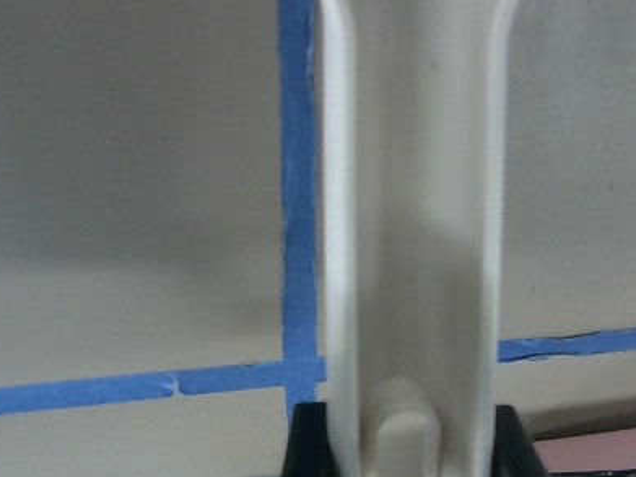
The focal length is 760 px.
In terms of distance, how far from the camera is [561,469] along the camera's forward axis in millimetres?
250

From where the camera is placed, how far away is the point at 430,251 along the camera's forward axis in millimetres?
145

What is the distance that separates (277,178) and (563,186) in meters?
0.087

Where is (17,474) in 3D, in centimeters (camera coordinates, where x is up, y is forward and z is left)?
(-7.2, 23.2, 9.1)

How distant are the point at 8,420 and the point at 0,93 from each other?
95mm

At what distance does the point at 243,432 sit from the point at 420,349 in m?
0.111

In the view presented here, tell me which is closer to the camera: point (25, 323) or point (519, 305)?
point (25, 323)

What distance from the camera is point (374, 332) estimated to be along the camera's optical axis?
14.7cm

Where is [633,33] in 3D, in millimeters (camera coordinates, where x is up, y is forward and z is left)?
(58, 214, -89)

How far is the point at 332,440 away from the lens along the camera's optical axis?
0.142 meters

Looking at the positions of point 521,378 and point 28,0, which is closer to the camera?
point 28,0

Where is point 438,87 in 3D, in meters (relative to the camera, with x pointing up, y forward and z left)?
(0.028, 0.142, -0.022)

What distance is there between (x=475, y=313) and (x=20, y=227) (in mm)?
125

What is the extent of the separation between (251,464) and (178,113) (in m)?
0.116

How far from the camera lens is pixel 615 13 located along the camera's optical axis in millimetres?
211

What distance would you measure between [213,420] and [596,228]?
0.134m

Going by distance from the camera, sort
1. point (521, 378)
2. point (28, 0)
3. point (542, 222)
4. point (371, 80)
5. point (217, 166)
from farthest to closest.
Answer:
1. point (521, 378)
2. point (542, 222)
3. point (217, 166)
4. point (28, 0)
5. point (371, 80)

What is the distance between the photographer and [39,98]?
7.62 inches

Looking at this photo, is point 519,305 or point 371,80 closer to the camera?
point 371,80

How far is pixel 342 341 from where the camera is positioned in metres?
0.143

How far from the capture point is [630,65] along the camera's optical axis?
217 mm

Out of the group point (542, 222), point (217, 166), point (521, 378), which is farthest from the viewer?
point (521, 378)

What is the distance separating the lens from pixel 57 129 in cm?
19.7
